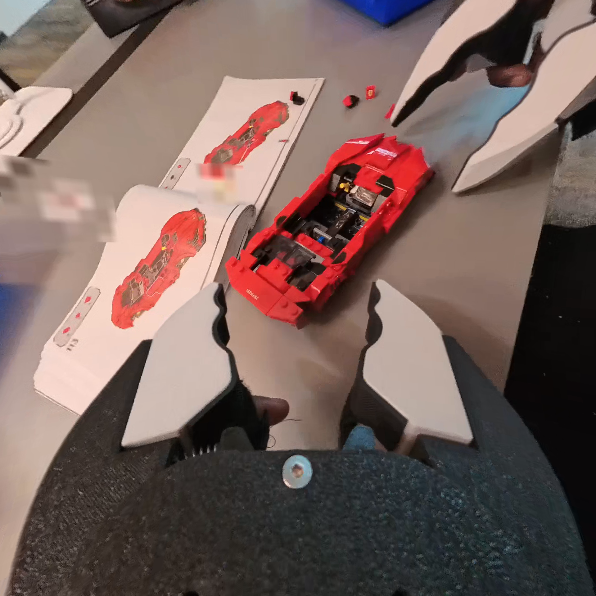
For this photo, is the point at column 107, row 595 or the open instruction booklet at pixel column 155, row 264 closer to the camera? The point at column 107, row 595 is closer to the camera.
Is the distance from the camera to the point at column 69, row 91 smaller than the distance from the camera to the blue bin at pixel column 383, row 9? Nope.
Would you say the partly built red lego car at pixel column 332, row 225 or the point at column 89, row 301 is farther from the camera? The point at column 89, row 301 is the farther one.
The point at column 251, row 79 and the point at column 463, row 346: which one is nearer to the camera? The point at column 463, row 346 is closer to the camera.
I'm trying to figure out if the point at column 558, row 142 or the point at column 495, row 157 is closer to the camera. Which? The nearer one is the point at column 495, row 157.
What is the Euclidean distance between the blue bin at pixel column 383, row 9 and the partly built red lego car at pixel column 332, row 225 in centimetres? Close to 26.2 cm.
